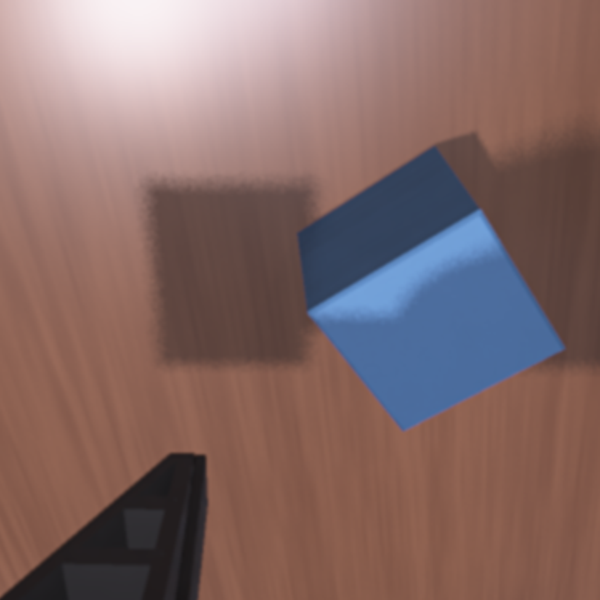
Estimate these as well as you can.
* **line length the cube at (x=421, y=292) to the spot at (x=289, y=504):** 3 in.
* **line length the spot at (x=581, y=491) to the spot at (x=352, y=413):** 2 in.
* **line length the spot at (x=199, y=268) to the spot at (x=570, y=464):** 3 in.
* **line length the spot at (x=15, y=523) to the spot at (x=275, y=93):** 4 in.
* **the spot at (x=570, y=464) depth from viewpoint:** 6 in.
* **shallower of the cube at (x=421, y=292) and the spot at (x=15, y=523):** The cube at (x=421, y=292).
